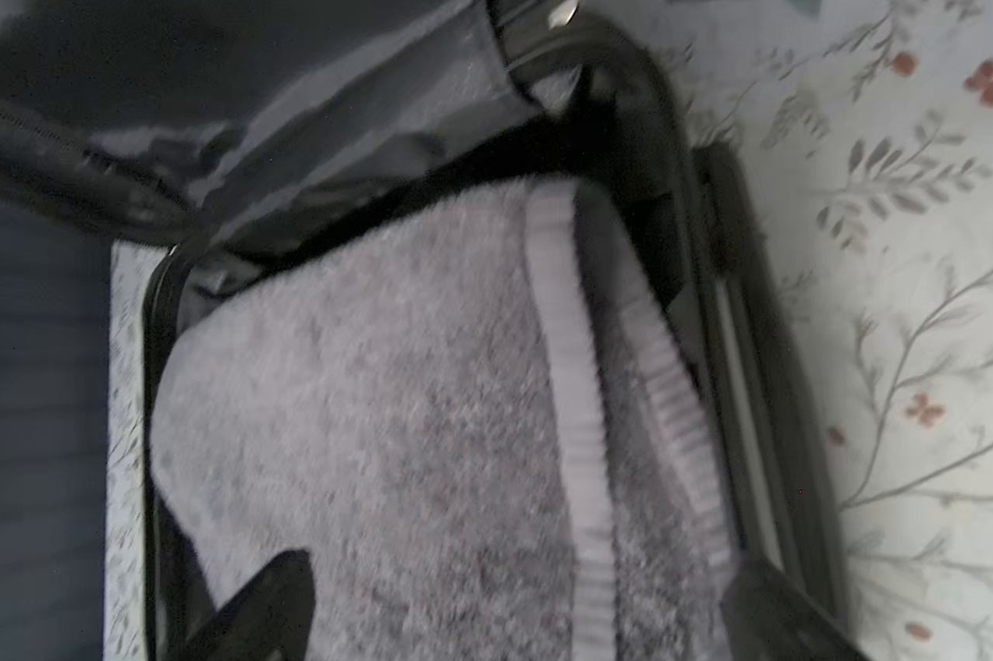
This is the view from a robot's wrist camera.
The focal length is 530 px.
Is the grey towel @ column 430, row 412 beyond where the jaws end up after a 20cm advance along their pointing direction?
Answer:
No.
Would the gripper still be short of the luggage after advancing 10cm in the direction it points?
Answer:
Yes.
Say whether I should move up or down, in my camera's view, to point at the luggage.
Answer:
Up.
left or right for the luggage
Answer:
Left.
Looking at the gripper, is the grey towel off to its left or its right?
Answer:
Left.
